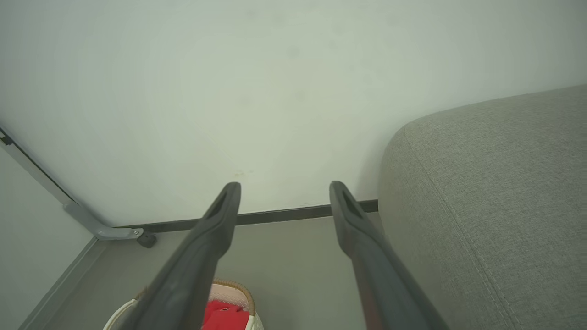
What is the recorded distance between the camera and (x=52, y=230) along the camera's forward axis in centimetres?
68.5

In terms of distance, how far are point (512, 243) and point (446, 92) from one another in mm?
354

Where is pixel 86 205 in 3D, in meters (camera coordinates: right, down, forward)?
(-0.757, 0.083, 0.790)

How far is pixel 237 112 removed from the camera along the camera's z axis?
1.694 feet

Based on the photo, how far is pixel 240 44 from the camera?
1.388 feet

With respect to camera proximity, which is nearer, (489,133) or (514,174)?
(514,174)

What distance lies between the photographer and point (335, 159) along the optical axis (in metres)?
0.577

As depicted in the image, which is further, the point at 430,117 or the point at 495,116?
the point at 430,117

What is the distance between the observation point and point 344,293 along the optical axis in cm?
53.0

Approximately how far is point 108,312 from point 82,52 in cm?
69.7

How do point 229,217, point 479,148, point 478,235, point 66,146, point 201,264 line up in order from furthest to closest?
point 66,146, point 479,148, point 478,235, point 229,217, point 201,264

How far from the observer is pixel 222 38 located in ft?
1.374

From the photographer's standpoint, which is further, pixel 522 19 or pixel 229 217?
pixel 522 19

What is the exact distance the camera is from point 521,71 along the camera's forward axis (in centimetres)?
39.7

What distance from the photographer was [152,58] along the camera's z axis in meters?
0.454

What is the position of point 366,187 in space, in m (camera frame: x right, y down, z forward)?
(0.207, 0.015, 0.633)

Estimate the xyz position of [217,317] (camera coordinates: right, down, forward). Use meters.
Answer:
(-0.157, 0.281, 0.455)

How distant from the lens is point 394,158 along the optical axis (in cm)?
40.9

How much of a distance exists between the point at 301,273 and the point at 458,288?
42.3 centimetres

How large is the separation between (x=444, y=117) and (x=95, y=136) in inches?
32.92

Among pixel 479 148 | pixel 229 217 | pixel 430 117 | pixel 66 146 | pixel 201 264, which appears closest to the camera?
pixel 201 264

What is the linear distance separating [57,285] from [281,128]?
0.870 meters

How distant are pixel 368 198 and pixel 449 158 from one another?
14.24 inches
